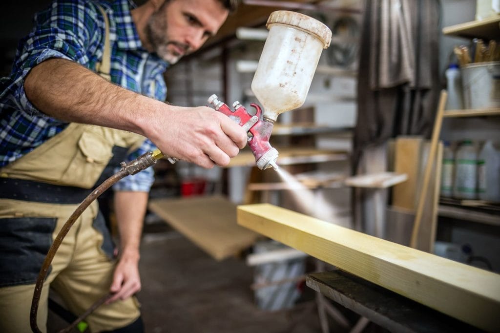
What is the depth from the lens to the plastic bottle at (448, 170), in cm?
233.8
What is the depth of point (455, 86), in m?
2.31
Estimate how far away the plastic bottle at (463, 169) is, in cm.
224.2
